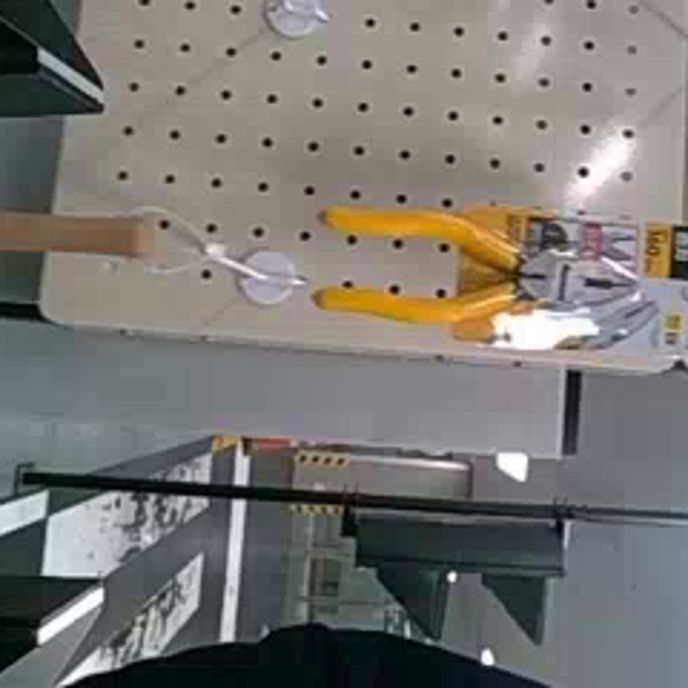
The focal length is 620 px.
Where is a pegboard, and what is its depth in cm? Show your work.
Position in the image: (485, 101)
Endpoints: (63, 152), (682, 185)
Size in the image = √((682 − 63)² + (185 − 152)²) = 620 px
Physical size ≈ 39.5 cm
Distance = focal length × physical size ÷ size in the image = 620 × 39.5 ÷ 620 = 39.5 cm
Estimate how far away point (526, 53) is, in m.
0.41
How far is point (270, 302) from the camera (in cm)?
38.0
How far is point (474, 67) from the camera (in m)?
0.40
